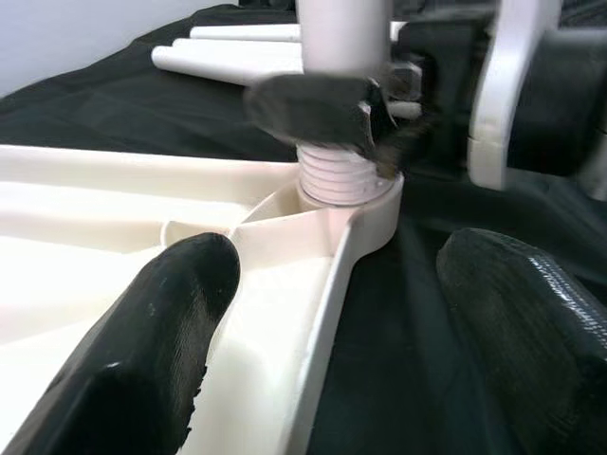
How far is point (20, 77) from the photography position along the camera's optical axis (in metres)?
0.450

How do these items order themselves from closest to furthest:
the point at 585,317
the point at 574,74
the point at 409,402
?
the point at 585,317 → the point at 574,74 → the point at 409,402

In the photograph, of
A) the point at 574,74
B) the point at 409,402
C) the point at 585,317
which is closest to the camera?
the point at 585,317

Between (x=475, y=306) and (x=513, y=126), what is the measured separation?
0.216ft

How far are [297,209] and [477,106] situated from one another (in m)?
0.118

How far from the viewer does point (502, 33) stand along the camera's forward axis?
0.374 ft

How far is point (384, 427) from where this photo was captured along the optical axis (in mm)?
157

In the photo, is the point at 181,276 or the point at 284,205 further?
the point at 284,205

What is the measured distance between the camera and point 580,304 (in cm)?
6.2

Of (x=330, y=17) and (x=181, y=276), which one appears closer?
(x=181, y=276)

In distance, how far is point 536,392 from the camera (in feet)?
0.213

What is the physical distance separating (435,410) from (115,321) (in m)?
0.144

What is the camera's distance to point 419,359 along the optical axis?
17.7 cm

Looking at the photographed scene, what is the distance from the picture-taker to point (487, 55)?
0.119 meters

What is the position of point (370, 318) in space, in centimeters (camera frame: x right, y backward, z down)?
(3.1, -19.6, 4.8)

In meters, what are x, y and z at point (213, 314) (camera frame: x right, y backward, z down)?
(-0.021, -0.085, 0.020)

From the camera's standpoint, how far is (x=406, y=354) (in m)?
0.180

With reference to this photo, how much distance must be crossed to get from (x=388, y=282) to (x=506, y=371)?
0.140 metres

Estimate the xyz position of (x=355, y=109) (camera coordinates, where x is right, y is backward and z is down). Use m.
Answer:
(0.015, -0.129, -0.038)

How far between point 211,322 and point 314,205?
0.118 metres

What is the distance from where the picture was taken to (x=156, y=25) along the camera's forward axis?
600 millimetres

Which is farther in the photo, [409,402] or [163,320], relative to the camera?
[409,402]

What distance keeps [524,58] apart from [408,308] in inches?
4.95
